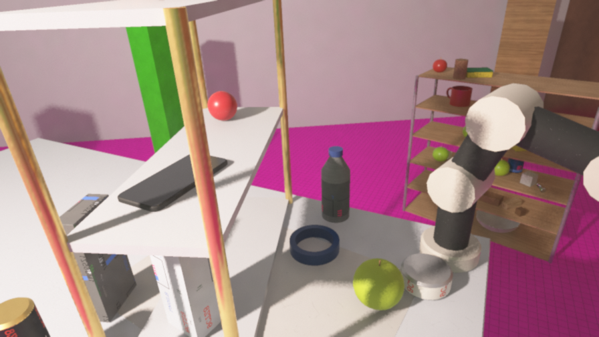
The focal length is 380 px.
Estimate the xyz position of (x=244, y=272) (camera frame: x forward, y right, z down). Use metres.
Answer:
(0.685, -0.101, 0.190)

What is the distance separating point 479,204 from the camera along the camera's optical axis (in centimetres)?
176.5

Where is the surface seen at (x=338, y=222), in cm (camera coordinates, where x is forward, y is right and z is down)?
(83.4, 8.7, 12.1)

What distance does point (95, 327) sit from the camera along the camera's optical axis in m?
0.46

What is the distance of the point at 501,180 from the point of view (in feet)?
5.50

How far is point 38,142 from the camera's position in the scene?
135.0 cm

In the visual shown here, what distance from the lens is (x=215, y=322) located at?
0.58 m

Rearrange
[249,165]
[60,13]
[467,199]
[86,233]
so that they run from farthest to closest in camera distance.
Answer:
1. [467,199]
2. [249,165]
3. [86,233]
4. [60,13]

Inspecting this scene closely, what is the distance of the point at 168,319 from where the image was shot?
0.59 meters

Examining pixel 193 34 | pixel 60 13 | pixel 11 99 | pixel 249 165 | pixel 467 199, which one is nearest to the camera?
pixel 60 13

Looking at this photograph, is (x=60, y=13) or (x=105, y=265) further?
(x=105, y=265)

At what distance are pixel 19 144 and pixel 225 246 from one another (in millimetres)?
458

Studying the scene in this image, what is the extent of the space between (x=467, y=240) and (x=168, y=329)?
0.53m

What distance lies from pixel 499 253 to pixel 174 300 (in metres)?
1.57

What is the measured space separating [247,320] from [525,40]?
214.4 centimetres

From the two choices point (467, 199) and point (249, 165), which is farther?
point (467, 199)

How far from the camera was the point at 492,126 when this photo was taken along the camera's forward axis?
1.774 feet

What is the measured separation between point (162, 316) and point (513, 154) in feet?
4.96

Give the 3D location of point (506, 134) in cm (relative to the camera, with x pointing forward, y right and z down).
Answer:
(53.1, 29.2, -4.9)

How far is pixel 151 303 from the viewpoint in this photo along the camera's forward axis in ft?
2.11

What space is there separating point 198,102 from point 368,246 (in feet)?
1.77

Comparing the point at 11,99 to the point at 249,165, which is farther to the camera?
the point at 249,165

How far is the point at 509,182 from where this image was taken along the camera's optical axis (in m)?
1.65
